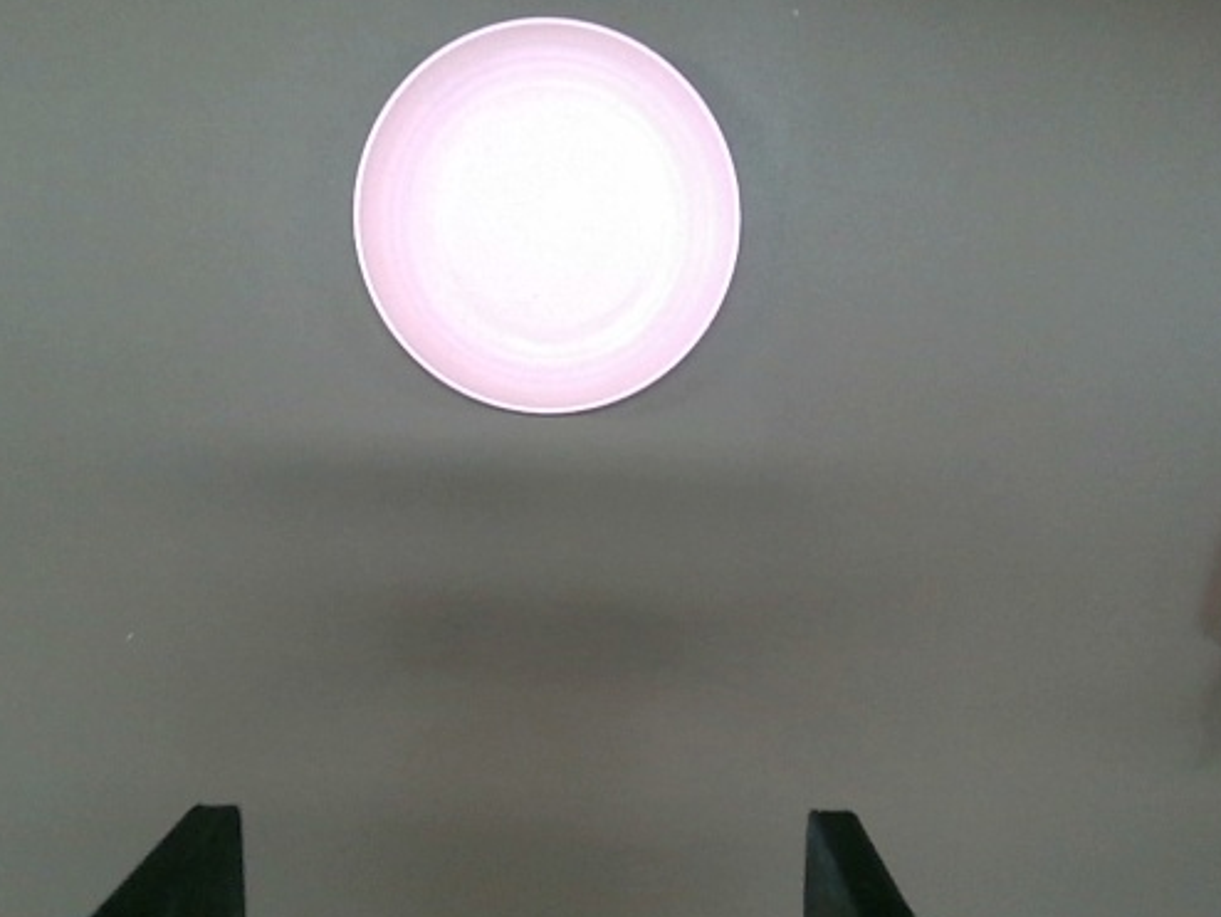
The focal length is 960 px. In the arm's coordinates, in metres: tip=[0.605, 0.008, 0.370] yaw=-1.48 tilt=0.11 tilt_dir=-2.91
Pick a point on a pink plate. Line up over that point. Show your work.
Pink plate: at (549, 191)
Spot straight below the gripper: (559, 450)
Offset right in the image ≈ -0.002 m
Offset up in the image ≈ 0.140 m
Image right, in the arm's axes = (cos(yaw), sin(yaw)) = (cos(-1.48), sin(-1.48)) = (0.091, -0.996)
Image up, in the arm's axes = (-sin(yaw), cos(yaw)) = (0.996, 0.091)
Move = offset right · image right + offset up · image up = -0.002 · (0.091, -0.996) + 0.140 · (0.996, 0.091) = (0.139, 0.015) m
Goal = tip + move = (0.605, 0.008) + (0.139, 0.015) = (0.744, 0.023) m
Length of the move = √(0.139² + 0.015²) = 0.140 m
Lined up before the move (within 0.02 m)? 0.140 ≥ 0.02, so no
